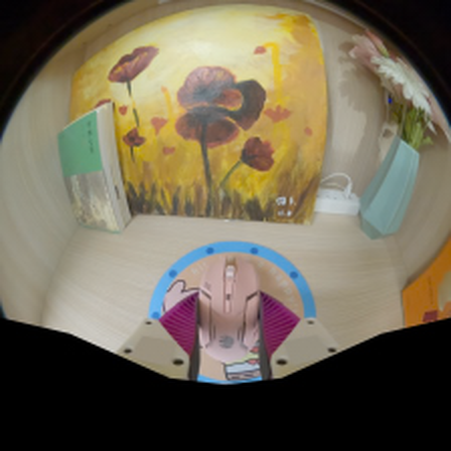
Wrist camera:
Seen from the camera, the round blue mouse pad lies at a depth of 22 cm.
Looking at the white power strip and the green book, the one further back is the white power strip.
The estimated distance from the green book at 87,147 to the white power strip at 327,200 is 44 cm.
